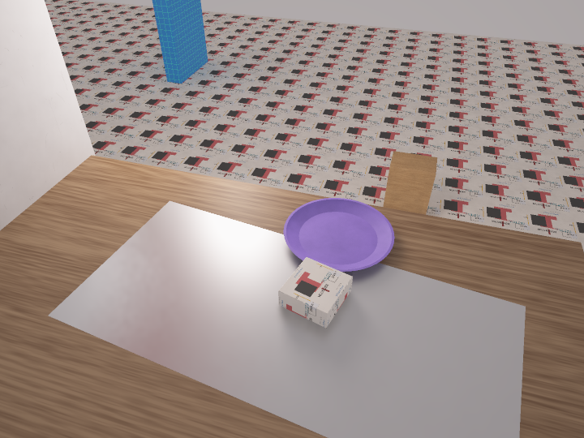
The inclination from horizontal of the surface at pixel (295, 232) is 24°.
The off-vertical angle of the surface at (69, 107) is 0°.
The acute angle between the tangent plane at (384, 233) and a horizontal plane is 27°.
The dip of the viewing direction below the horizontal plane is 40°.
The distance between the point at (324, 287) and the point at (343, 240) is 15 centimetres.
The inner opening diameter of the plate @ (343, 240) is 20 centimetres.
